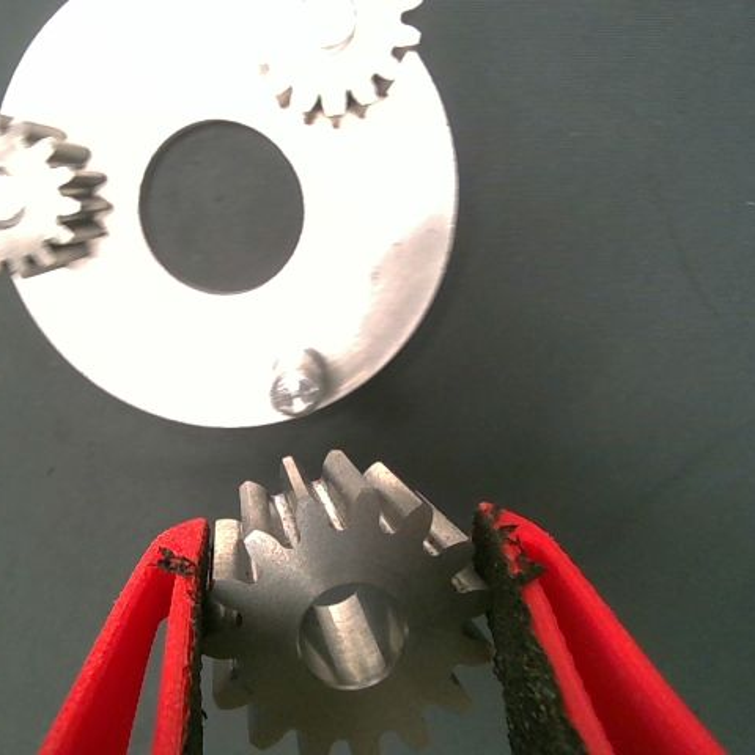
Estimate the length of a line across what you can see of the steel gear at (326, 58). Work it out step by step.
Physical size: about 3.1 cm
Endpoints: (269, 58), (400, 58)
Size in pixels = 400 - 269 = 131 px
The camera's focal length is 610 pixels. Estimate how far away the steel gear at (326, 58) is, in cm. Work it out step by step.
Distance from the camera = focal length * physical size / size in pixels = 610 * 3.1 / 131 = 14.4 cm
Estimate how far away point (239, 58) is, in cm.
16.5
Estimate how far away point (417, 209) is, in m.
0.18
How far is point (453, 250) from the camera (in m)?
0.18
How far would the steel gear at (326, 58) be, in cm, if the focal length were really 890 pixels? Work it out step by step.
Distance from the camera = focal length * physical size / size in pixels = 890 * 3.1 / 131 = 21.1 cm
